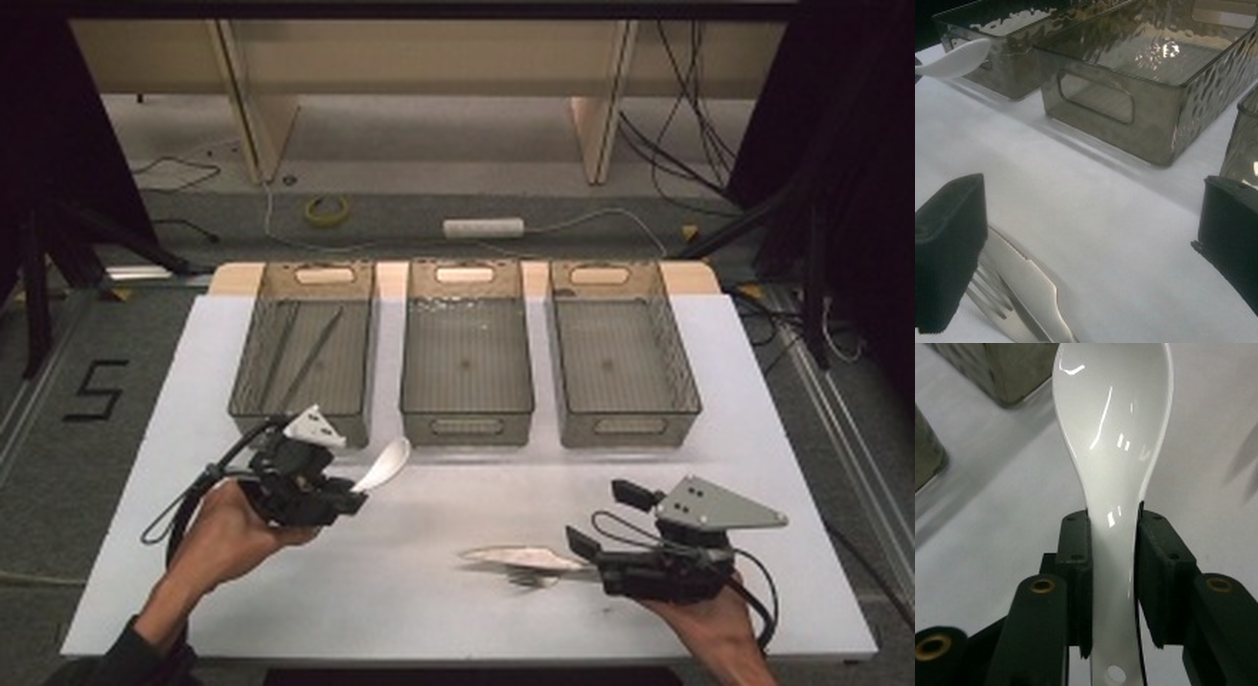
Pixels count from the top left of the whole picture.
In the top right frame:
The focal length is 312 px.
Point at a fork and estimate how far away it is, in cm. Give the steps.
Pixel: (991, 301)
Edges: (989, 317), (1015, 297)
Span in the image = √((1015 − 989)² + (317 − 297)²) = 33 px
Actual span ≈ 1.9 cm
Distance from the camera = focal length × actual span ÷ span in the image = 312 × 1.9 ÷ 33 = 18.0 cm
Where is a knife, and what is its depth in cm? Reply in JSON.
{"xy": [1030, 285], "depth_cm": 19.2}
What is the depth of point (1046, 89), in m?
0.314
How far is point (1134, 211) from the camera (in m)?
0.233
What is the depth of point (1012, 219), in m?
0.238
